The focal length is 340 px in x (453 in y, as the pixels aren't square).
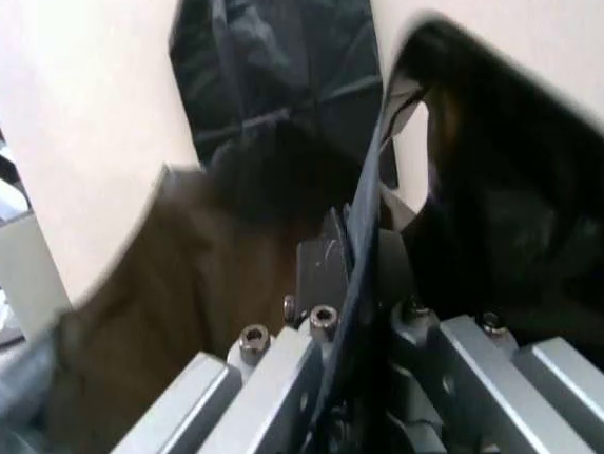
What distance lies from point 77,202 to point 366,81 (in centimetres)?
53.2

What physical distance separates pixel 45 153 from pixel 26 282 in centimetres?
44.7

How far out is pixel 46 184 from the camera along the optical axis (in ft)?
2.04

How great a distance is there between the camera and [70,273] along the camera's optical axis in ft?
2.19

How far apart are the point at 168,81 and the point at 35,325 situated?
78.0 cm

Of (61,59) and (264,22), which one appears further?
(61,59)

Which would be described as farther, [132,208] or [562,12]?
[132,208]

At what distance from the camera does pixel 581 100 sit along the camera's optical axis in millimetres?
392

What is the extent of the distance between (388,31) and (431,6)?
2.06 inches

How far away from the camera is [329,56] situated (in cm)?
41.6

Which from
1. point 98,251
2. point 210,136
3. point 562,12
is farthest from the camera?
point 98,251

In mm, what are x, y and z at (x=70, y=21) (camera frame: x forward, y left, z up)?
(525, 360, 238)

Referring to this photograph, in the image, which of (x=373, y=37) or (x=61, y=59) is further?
(x=61, y=59)

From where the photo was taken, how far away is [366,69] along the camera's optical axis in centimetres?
41.8

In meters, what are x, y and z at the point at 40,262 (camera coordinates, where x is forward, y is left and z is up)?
(0.881, 0.677, -0.068)

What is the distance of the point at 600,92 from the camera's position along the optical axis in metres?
0.39

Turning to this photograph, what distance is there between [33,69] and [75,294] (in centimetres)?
31.7

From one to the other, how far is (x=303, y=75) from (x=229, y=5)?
11.7 cm

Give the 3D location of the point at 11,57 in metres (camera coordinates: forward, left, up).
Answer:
(0.571, 0.490, 0.214)

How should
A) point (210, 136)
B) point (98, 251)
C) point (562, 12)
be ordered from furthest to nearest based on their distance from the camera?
point (98, 251)
point (210, 136)
point (562, 12)

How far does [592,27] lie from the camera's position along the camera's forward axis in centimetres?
37.0

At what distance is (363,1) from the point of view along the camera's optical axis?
41.0cm

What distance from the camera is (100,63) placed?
531 mm
